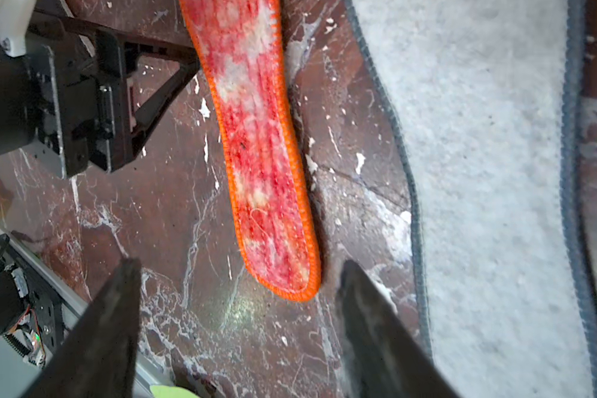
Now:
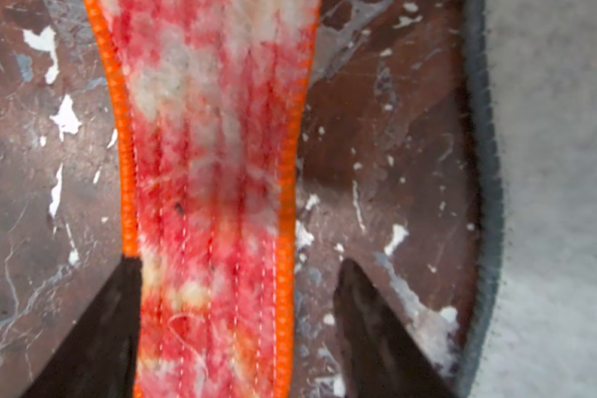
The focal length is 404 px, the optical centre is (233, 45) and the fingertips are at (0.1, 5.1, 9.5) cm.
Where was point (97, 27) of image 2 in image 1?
[203, 61]
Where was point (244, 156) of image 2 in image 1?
[265, 113]
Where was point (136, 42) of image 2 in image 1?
[215, 65]
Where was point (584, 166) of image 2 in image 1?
[434, 95]
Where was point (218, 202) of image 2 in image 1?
[259, 141]
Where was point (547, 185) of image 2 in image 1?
[418, 111]
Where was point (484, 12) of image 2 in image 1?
[356, 14]
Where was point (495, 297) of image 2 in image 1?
[415, 194]
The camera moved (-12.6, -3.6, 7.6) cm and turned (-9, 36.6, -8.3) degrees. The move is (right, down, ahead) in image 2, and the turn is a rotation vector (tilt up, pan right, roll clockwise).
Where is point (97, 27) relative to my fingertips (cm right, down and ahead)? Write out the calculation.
In image 1: (203, 61)
Lens distortion: small
Without the rotation = (203, 61) rotated by (9, -36.6, 8.3) degrees = (-115, -40)
Disparity in x = -115 - 97 = -212 px
Pixels from centre = -115 - 233 = -348 px
Depth = (focal length · move right - pixels from centre · move ahead) / disparity = (404 · (-12.6) - (-348) · 7.6) / (-212) = (-5090.4 - (-2644.8)) / (-212) = -2445.6 / (-212) = 11.5 cm
Right of the camera = (x - centre x) · depth / focal length = (97 - 233) · 11.5 / 404 = -3.9 cm
Down from the camera = (y - centre y) · depth / focal length = (27 - 45) · 11.5 / 404 = -0.5 cm
From the fingertips = (right, down, depth) - fingertips = (-3.9, -0.5, 11.5) - (0.1, 5.1, 9.5) = (-4.0, -5.6, 2.0) cm
Between the fingers? no
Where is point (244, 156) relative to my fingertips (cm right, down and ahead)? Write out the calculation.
In image 1: (265, 113)
Lens distortion: small
Without the rotation = (265, 113) rotated by (9, -36.6, 8.3) degrees = (-26, 36)
Disparity in x = -26 - 244 = -270 px
Pixels from centre = -26 - 233 = -259 px
Depth = (focal length · move right - pixels from centre · move ahead) / disparity = (404 · (-12.6) - (-259) · 7.6) / (-270) = (-5090.4 - (-1968.4)) / (-270) = -3122 / (-270) = 11.6 cm
Right of the camera ≈ 0.3 cm
Down from the camera ≈ 2.9 cm
From the fingertips = (right, down, depth) - fingertips = (0.3, 2.9, 11.6) - (0.1, 5.1, 9.5) = (0.2, -2.2, 2.1) cm
Between the fingers? no
